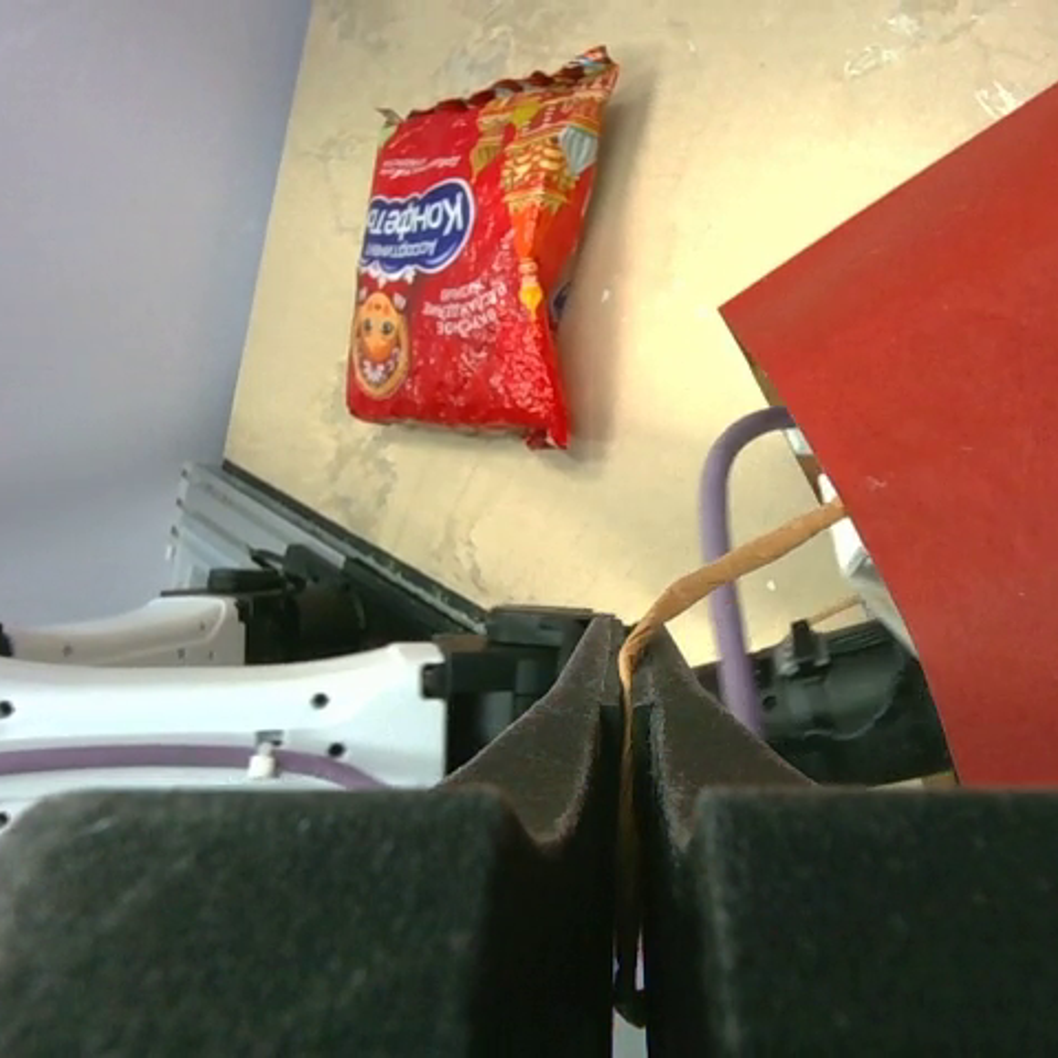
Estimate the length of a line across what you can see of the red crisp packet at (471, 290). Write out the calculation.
Physical size ~ 22.2 cm
Endpoints: (453, 426), (499, 85)
Apparent size = sqrt((499 - 453)**2 + (426 - 85)**2) = 344 px
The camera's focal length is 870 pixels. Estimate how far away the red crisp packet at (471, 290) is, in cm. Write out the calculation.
Depth = focal length * physical size / apparent size = 870 * 22.2 / 344 = 56.1 cm
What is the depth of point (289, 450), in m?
0.749
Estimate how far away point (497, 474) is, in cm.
59.8
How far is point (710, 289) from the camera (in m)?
0.497
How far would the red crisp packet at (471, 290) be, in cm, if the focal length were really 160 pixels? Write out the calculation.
Depth = focal length * physical size / apparent size = 160 * 22.2 / 344 = 10.3 cm
